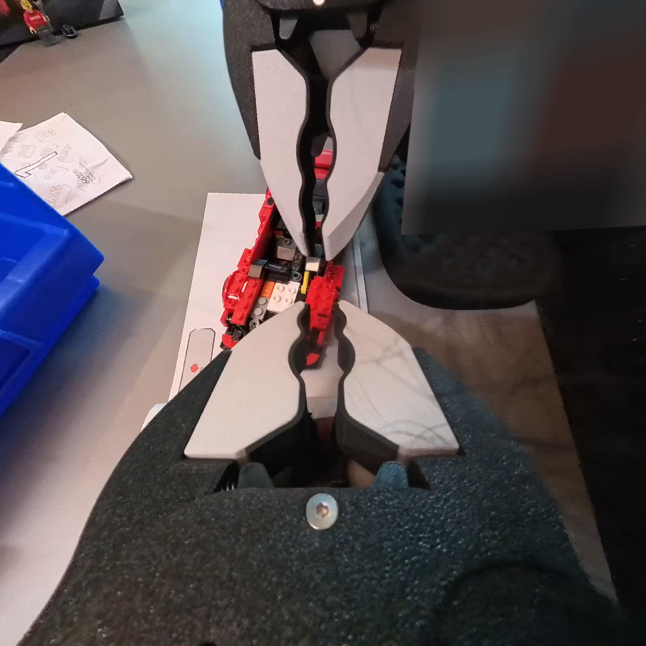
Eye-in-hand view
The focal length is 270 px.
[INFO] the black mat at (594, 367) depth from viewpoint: 0.164m
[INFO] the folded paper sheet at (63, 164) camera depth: 0.242m
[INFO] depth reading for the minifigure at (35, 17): 0.319m
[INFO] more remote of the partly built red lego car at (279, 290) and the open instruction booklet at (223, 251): the open instruction booklet
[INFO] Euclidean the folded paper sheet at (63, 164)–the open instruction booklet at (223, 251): 0.180m
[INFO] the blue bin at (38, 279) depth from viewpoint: 0.142m
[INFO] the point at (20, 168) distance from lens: 0.242m
